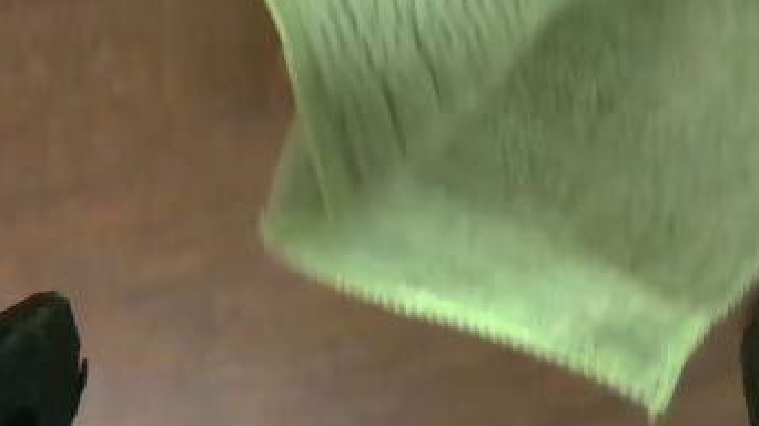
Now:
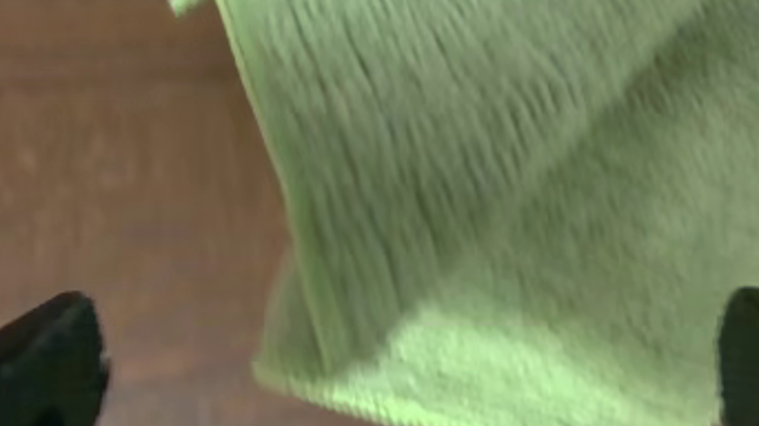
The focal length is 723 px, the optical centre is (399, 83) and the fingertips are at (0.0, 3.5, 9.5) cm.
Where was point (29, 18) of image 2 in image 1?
out of view
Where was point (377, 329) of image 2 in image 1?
[377, 169]
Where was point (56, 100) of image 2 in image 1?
[65, 12]
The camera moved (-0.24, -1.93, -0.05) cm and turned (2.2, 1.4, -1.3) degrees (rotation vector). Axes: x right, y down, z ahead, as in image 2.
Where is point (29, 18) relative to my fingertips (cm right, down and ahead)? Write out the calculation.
In image 1: out of view, so can't triangulate
Depth by eye ≈ 20.2 cm
Right of the camera = (x − centre x) × depth / focal length = (29 − 399) × 20.2 / 723 = -10.3 cm
Down from the camera = (y − centre y) × depth / focal length = (18 − 83) × 20.2 / 723 = -1.8 cm
Offset = (right, down, depth) − fingertips = (-10.3, -1.8, 20.2) − (0.0, 3.5, 9.5) = (-10.3, -5.3, 10.7) cm
Would closing now pinch that exact spot? no
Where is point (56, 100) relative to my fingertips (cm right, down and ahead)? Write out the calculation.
In image 1: (65, 12)
Lens distortion: small
Without the rotation = (65, 12) rotated by (-2.2, -1.4, 1.3) degrees = (46, 31)
Parallax in y = 31 − 100 = -69 px
Pixels from centre = 31 − 83 = -52 px
Depth = (focal length × move down − pixels from centre × move ahead) / parallax = (723 × (-1.93) − (-52) × (-0.05)) / (-69) = (-1395.39 − 2.6) / (-69) = -1397.99 / (-69) = 20.3 cm
Right of the camera = (x − centre x) × depth / focal length = (56 − 399) × 20.3 / 723 = -9.6 cm
Down from the camera = (y − centre y) × depth / focal length = (100 − 83) × 20.3 / 723 = 0.5 cm
Offset = (right, down, depth) − fingertips = (-9.6, 0.5, 20.3) − (0.0, 3.5, 9.5) = (-9.6, -3.0, 10.8) cm
Would closing now pinch that exact spot? no
